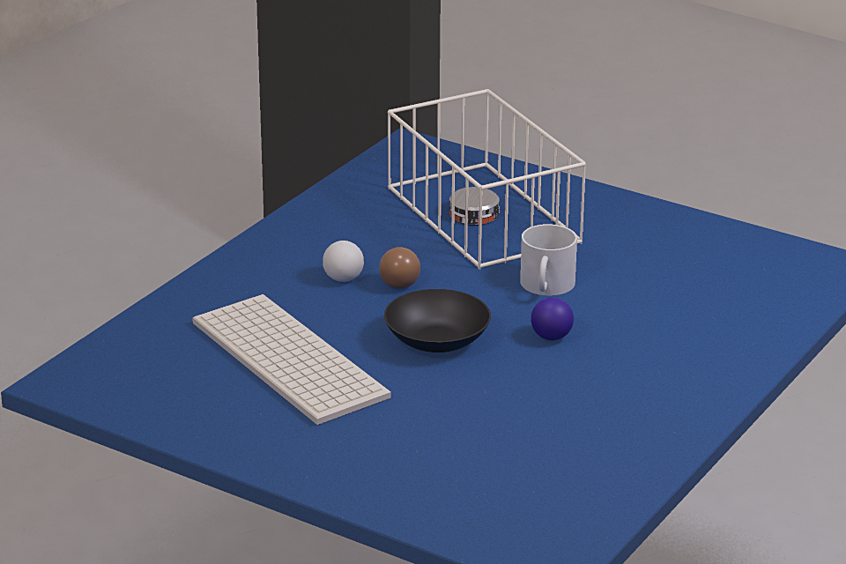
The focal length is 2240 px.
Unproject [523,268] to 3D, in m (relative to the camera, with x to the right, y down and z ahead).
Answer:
(0.162, -0.022, 3.605)

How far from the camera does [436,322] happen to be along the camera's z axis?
3513mm

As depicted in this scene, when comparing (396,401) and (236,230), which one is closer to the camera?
(396,401)

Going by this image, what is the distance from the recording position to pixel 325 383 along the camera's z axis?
10.918 feet

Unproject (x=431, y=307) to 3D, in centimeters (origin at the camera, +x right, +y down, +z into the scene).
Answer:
(1.3, 3.9, 352.2)

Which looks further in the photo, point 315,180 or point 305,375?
point 315,180

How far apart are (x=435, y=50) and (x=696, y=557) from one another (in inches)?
50.31

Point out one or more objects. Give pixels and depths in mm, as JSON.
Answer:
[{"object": "keyboard", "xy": [292, 359], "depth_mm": 3389}]

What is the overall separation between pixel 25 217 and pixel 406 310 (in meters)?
2.15

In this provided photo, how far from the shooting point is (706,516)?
4.35 m

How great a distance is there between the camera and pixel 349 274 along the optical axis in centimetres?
360.3

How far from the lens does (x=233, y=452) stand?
319.6 centimetres

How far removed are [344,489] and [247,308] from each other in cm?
50.4

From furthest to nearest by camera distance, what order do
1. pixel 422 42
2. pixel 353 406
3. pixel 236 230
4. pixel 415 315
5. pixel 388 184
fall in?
1. pixel 236 230
2. pixel 422 42
3. pixel 388 184
4. pixel 415 315
5. pixel 353 406

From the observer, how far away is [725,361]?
342.2 centimetres

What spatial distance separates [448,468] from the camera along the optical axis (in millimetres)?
3163

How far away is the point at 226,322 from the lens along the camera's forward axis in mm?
3486

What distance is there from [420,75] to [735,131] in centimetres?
135.7
